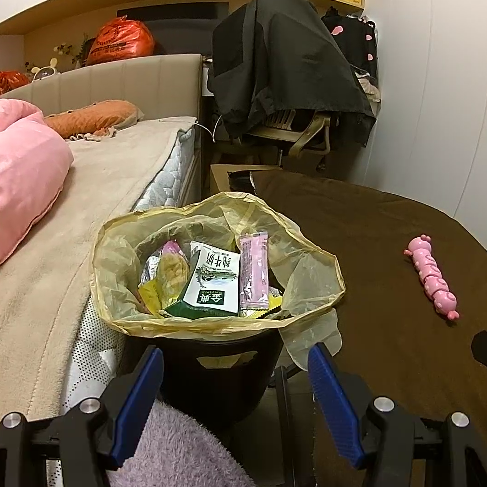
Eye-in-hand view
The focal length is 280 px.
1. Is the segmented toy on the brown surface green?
No, it's pink.
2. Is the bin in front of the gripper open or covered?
The bin is open at the top.
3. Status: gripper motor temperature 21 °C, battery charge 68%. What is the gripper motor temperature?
21 °C
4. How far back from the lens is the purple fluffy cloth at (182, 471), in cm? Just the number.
20
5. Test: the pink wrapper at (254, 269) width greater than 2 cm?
Yes.
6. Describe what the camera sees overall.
A lined bin holding packaging stands between a bed and a brown surface with a pink toy on it. Behind them, dark clothing hangs over a chair, and a red plastic bag sits above the headboard. The gripper's two blue-padded fingers are in the foreground.
